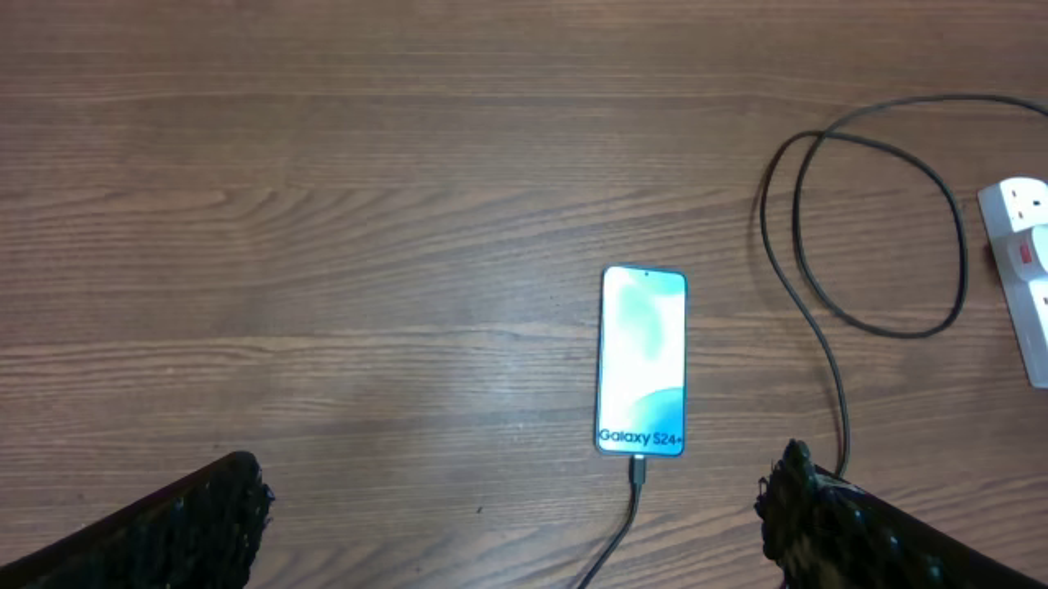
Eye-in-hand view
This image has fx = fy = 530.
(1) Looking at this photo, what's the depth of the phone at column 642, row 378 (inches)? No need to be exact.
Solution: That's 18 inches.
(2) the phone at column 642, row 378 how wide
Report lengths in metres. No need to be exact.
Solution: Probably around 0.07 metres.
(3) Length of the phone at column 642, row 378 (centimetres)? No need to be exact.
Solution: It measures roughly 16 centimetres.
